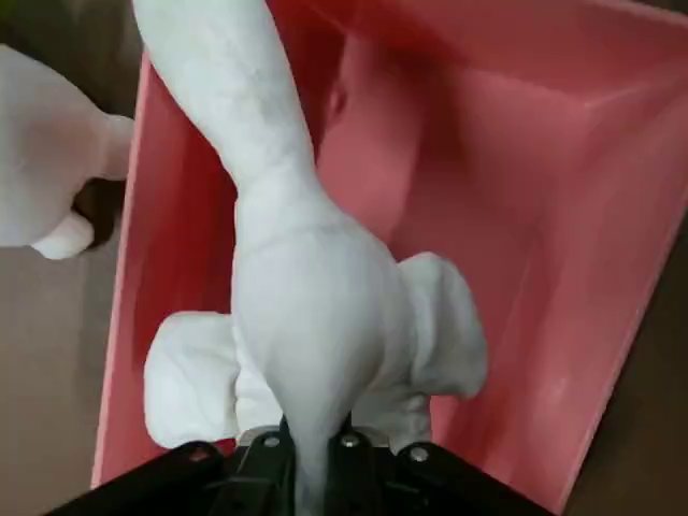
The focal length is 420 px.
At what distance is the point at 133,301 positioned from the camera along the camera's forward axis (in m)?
0.200

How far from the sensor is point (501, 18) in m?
0.191

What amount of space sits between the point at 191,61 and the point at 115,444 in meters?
0.192

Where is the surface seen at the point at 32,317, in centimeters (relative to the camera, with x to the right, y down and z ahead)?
(-22.8, 4.2, 30.0)

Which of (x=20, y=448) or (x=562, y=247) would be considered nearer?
(x=562, y=247)

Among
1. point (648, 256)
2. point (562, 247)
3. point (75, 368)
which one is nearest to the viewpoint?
point (648, 256)

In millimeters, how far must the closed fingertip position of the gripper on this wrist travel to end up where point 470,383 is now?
57

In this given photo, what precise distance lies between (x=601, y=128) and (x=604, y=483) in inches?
10.85

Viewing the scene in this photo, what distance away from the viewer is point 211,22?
14.7 cm

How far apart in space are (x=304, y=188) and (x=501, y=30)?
0.444 ft

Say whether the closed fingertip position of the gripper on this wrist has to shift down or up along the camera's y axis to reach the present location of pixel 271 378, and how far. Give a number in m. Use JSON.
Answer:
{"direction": "up", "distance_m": 0.018}

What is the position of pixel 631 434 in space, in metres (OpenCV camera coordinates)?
(0.222, 0.136, 0.320)

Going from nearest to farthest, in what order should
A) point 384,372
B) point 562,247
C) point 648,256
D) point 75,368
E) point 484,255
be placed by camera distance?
point 384,372
point 648,256
point 562,247
point 484,255
point 75,368

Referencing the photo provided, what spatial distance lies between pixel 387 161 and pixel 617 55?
0.433 feet

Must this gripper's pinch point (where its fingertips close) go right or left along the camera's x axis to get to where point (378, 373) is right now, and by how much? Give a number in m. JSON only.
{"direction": "right", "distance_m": 0.020}

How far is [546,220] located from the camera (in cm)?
27.7

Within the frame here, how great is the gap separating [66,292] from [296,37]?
237mm

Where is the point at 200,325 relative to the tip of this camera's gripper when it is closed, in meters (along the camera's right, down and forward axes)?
(-0.046, -0.030, 0.000)

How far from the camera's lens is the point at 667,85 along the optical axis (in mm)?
200

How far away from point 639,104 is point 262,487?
0.824 feet

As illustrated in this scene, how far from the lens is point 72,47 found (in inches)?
10.31

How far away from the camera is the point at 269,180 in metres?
0.153

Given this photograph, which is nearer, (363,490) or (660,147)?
(363,490)

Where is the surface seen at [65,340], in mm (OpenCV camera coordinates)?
(-207, 59, 304)

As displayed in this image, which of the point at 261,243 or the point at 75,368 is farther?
the point at 75,368

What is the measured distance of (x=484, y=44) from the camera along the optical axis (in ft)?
0.740

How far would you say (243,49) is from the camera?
0.150 m
